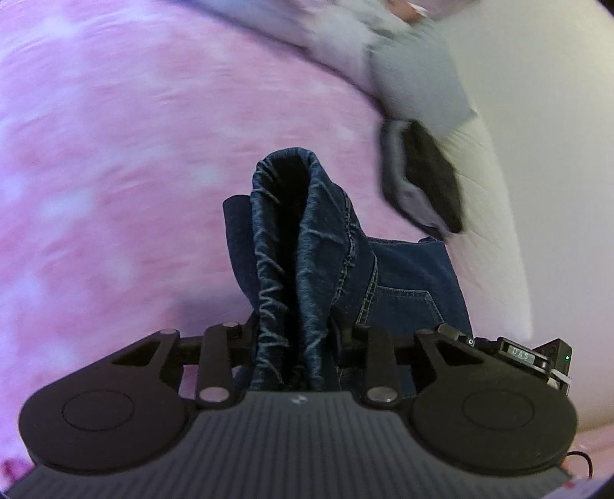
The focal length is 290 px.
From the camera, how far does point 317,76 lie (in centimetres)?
58.1

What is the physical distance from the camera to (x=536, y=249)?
76.2cm

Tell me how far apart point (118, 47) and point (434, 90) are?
0.831 m

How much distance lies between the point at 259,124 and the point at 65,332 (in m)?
0.387

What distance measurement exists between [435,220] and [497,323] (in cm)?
41.2

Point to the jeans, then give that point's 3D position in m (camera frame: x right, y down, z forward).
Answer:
[303,246], at (0.001, -0.001, 0.121)

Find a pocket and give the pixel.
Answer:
[403,307]

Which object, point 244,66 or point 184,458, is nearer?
point 184,458

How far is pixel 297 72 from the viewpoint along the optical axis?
0.530m

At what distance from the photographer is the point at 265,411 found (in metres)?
0.056

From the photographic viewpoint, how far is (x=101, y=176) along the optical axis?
24.0 centimetres

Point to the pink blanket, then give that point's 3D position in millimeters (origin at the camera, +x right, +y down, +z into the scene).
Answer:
[115, 173], at (-197, -80, 252)

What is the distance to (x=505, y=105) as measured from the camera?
2.843 feet

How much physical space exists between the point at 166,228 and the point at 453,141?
101.3cm

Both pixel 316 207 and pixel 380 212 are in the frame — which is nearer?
pixel 316 207

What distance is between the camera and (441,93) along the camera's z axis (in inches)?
28.72

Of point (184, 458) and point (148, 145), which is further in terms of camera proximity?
point (148, 145)

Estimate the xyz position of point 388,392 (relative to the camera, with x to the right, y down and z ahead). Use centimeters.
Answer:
(2.2, 3.5, 6.2)

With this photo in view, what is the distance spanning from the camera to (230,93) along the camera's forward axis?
1.282 ft

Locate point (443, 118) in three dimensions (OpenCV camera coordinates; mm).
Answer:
(465, -422, 783)
